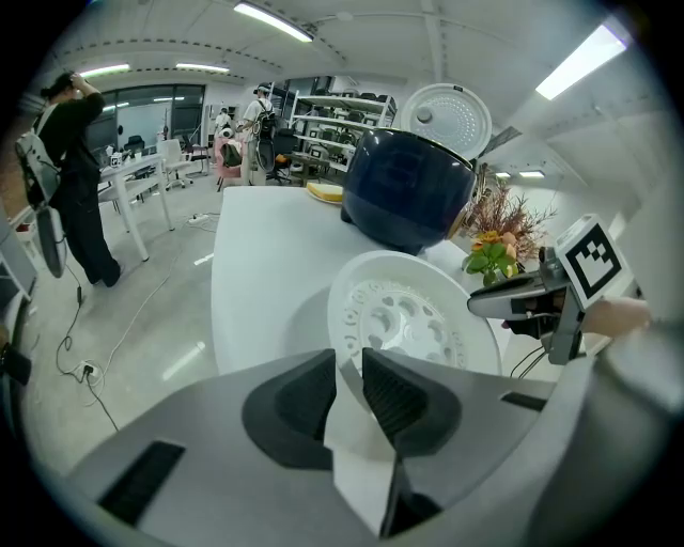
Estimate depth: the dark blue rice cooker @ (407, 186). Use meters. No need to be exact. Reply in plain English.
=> The camera is separated from the dark blue rice cooker @ (407, 186) by 0.24 meters.
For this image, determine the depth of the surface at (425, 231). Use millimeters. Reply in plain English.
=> Measured from the camera, the surface at (425, 231) is 281 millimeters away.
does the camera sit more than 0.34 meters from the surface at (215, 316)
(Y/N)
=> N
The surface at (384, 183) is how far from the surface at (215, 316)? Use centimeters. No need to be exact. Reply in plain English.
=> Straight-line distance, the surface at (215, 316) to the surface at (384, 183): 31 centimeters.
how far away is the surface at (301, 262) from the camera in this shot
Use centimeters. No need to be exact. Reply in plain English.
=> From where the picture was taken, the surface at (301, 262) is about 24 centimeters away.
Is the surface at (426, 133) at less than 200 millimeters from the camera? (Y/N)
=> N
